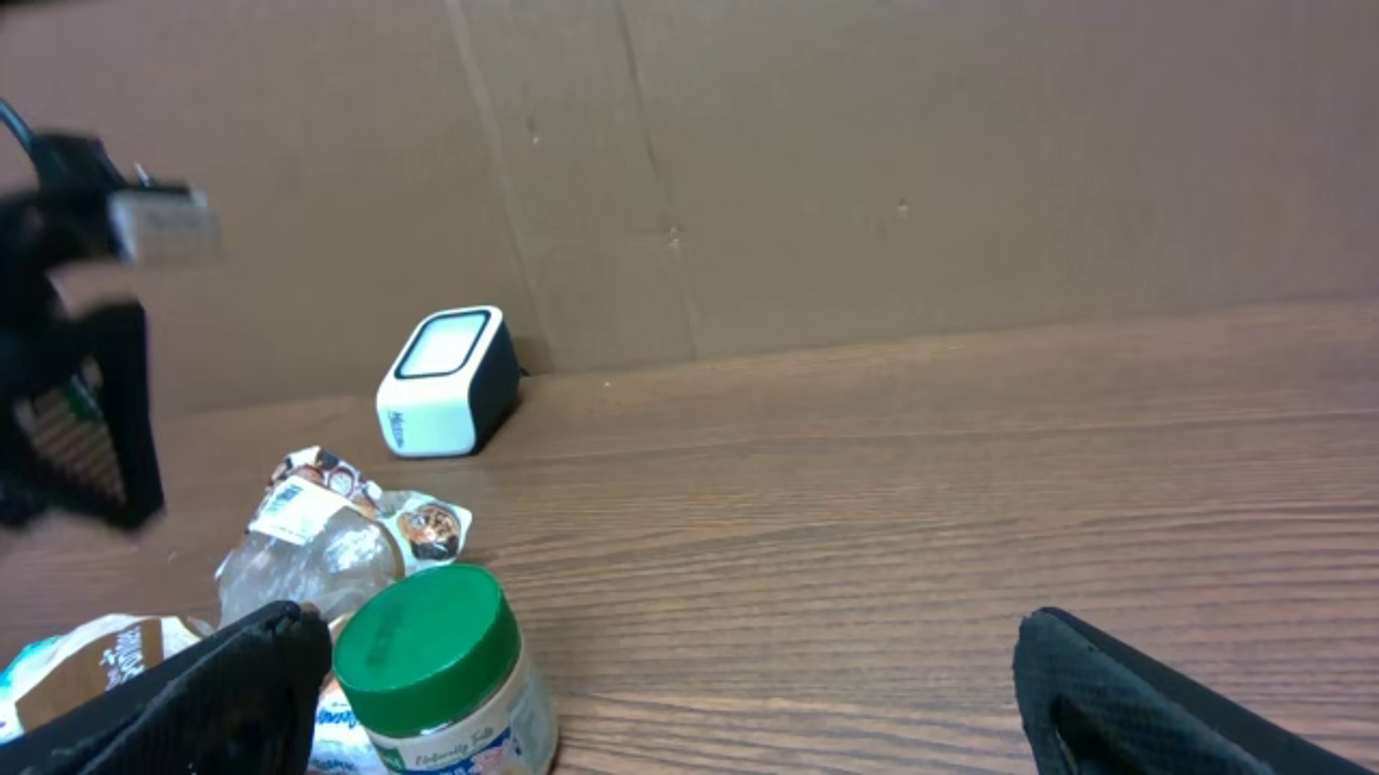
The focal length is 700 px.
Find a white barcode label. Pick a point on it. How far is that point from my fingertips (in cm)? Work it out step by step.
Where the fingertips would meet: at (681, 640), depth ≈ 9.5 cm
White barcode label: at (304, 504), depth ≈ 42.1 cm
Ahead = object depth - fingertip depth = 42.1 - 9.5 = 32.6 cm
Right of the fingertips ≈ -22.9 cm
Down from the fingertips ≈ 3.8 cm
Total distance = sqrt(ahead^2 + right^2 + down^2) = sqrt(32.6^2 + (-22.9)^2 + 3.8^2) = 40.0 cm
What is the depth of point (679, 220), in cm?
60.6
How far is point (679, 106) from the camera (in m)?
0.564
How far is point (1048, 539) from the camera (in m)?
0.358
